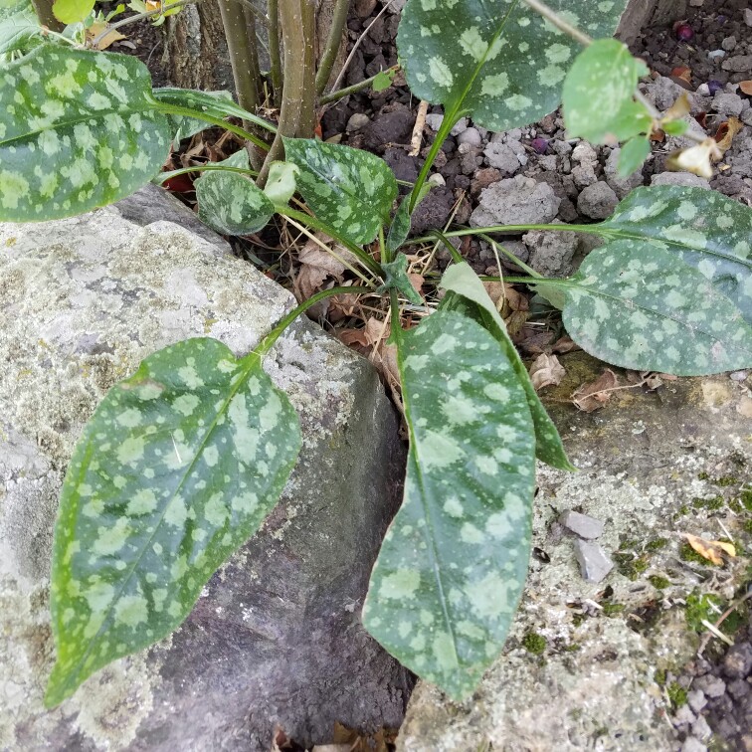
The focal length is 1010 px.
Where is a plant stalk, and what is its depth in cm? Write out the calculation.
Pixel: (293, 316)
Edge pixels: (243, 358), (364, 287)
Size in pixels = √((364 − 243)² + (358 − 287)²) = 140 px
Real size ≈ 7.1 cm
Distance = focal length × real size ÷ size in pixels = 1010 × 7.1 ÷ 140 = 51.2 cm
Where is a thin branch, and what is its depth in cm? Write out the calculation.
Pixel: (353, 88)
Edge pixels: (318, 102), (399, 67)
Size in pixels = √((399 − 318)² + (102 − 67)²) = 88 px
Real size ≈ 5.6 cm
Distance = focal length × real size ÷ size in pixels = 1010 × 5.6 ÷ 88 = 64.3 cm
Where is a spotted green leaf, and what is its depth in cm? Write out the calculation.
Pixel: (456, 505)
Edge pixels: (444, 687), (470, 320)
Size in pixels = √((470 − 444)² + (687 − 320)²) = 368 px
Real size ≈ 16.5 cm
Distance = focal length × real size ÷ size in pixels = 1010 × 16.5 ÷ 368 = 45.3 cm
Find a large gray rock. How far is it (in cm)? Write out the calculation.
Pixel: (515, 203)
Edge pixels: (472, 212), (559, 198)
Size in pixels = √((559 − 472)² + (212 − 198)²) = 88 px
Real size ≈ 5.4 cm
Distance = focal length × real size ÷ size in pixels = 1010 × 5.4 ÷ 88 = 62.0 cm
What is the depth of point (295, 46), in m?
0.511
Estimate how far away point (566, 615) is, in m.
0.471
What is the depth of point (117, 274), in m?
0.526
